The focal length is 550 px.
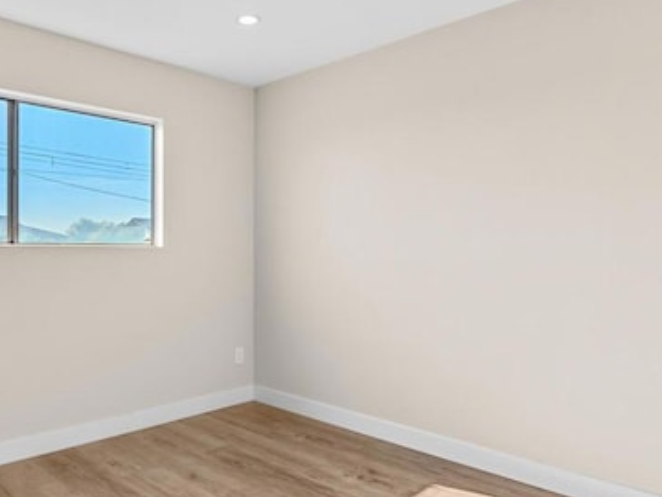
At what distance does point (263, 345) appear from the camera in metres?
4.18

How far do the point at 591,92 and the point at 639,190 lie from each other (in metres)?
0.51

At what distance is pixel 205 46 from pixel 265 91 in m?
0.87

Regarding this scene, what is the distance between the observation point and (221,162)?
4027 millimetres

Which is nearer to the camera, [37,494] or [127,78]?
[37,494]

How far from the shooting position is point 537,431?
2819 mm

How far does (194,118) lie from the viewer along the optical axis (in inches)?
151

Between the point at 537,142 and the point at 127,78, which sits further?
the point at 127,78

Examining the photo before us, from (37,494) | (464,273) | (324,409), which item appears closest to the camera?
(37,494)

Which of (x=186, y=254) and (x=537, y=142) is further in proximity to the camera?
(x=186, y=254)

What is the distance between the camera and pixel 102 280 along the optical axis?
3.32m

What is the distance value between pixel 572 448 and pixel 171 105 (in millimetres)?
3118

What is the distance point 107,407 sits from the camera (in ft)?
10.9

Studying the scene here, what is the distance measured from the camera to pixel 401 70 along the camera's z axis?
3363mm

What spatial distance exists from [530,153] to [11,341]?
2932 mm

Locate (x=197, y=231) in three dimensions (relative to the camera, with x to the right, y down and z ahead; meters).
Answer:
(-0.96, -0.13, 3.87)

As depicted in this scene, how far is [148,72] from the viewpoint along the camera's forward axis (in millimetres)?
3558

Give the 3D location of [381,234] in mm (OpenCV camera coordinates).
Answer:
(303, -86, 3470)

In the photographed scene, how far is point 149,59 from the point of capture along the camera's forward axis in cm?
356

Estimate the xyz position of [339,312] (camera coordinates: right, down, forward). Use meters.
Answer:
(0.04, 0.42, 3.69)

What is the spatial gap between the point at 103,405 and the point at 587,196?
295 centimetres

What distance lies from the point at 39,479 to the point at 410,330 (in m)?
2.16

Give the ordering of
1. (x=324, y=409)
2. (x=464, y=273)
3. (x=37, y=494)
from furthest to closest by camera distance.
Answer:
(x=324, y=409)
(x=464, y=273)
(x=37, y=494)
